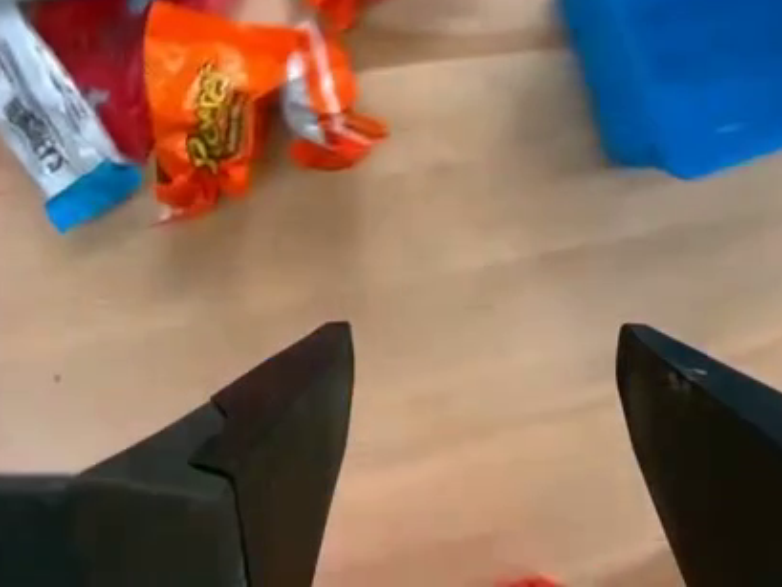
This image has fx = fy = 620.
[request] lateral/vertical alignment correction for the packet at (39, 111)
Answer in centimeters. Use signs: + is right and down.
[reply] (-14.6, -2.7)
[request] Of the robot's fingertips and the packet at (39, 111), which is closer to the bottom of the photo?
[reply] the robot's fingertips
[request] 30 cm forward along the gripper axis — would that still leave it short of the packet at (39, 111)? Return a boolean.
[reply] false
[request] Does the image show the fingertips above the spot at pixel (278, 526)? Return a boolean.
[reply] true
